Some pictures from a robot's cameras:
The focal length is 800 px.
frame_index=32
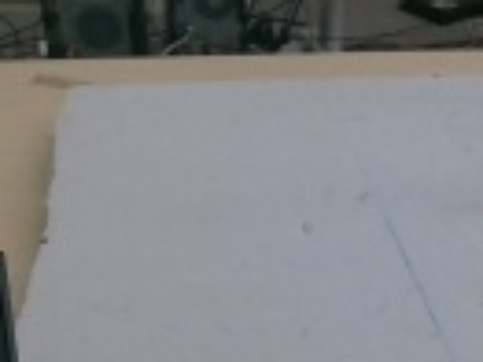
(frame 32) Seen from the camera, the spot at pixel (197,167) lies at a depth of 35 cm.
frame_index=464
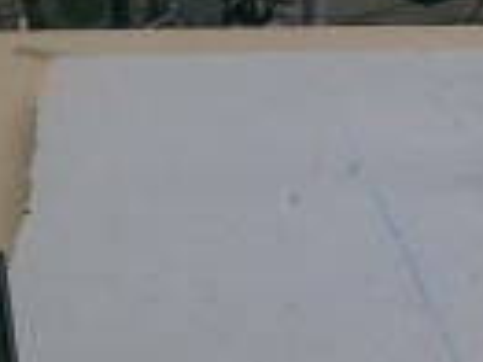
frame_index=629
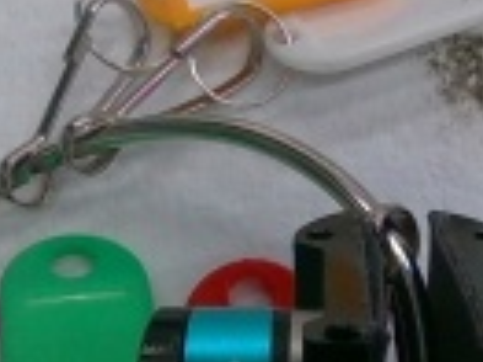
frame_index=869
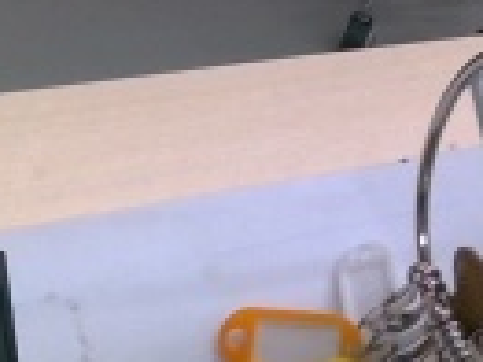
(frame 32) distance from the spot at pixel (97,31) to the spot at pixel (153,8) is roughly 26 cm
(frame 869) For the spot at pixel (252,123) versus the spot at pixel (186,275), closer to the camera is the spot at pixel (186,275).
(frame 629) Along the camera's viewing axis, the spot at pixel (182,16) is 14 cm out.
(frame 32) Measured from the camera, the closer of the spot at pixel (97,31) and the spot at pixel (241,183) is the spot at pixel (241,183).
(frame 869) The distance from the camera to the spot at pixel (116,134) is 34 cm.
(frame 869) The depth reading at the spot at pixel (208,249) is 29 cm.
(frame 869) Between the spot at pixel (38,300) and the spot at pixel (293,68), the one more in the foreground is the spot at pixel (38,300).
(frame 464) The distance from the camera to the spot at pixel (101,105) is 37 cm.
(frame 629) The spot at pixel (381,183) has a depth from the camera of 13 cm.
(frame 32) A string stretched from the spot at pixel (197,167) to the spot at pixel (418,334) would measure 13 cm.
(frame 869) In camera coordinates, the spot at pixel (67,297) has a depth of 27 cm.
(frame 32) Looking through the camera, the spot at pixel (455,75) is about 43 cm away.
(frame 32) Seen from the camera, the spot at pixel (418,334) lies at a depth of 26 cm.
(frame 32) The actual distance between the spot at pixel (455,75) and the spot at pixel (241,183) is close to 16 cm.
